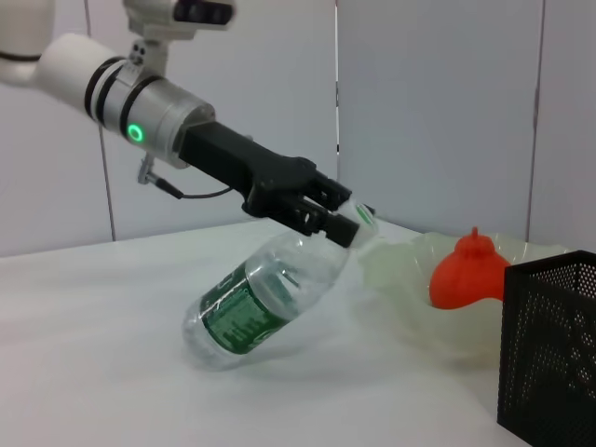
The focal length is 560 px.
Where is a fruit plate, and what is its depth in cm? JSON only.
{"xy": [398, 269], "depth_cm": 59.0}
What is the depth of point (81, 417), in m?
0.406
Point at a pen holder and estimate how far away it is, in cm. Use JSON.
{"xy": [547, 381], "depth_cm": 33.5}
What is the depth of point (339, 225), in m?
0.410
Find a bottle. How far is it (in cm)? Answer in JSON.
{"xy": [292, 270], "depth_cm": 42.2}
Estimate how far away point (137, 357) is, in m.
0.494
